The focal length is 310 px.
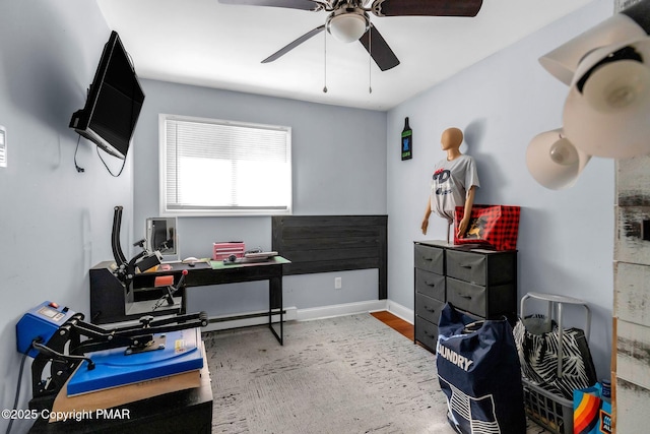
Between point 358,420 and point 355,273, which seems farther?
point 355,273

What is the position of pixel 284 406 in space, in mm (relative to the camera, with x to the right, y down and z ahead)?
(-258, 1213, 1959)

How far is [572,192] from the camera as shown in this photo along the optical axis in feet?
6.36

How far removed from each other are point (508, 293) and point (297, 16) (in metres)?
2.40

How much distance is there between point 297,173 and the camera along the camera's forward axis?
11.4 ft

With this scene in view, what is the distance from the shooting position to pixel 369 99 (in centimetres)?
343

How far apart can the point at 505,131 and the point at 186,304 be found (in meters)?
3.13

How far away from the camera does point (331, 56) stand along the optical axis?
248 cm

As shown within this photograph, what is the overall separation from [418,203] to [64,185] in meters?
2.94

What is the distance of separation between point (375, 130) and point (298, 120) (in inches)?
39.7

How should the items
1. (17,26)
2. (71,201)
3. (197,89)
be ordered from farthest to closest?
(197,89) → (71,201) → (17,26)

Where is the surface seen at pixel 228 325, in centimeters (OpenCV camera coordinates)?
(-101, 113, 317)

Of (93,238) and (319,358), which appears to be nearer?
(93,238)

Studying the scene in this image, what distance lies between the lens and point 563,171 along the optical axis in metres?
0.85

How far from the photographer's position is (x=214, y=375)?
232cm

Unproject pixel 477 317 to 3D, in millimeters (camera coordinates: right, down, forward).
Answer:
(1093, 719, 2182)

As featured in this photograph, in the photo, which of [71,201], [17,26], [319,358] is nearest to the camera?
[17,26]

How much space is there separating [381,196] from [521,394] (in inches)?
102

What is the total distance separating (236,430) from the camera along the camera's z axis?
5.71ft

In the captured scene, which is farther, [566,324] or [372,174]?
[372,174]

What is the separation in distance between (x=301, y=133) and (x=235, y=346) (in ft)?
7.58

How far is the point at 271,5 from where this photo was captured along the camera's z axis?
1495 millimetres

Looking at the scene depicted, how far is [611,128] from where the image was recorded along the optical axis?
24.3 inches
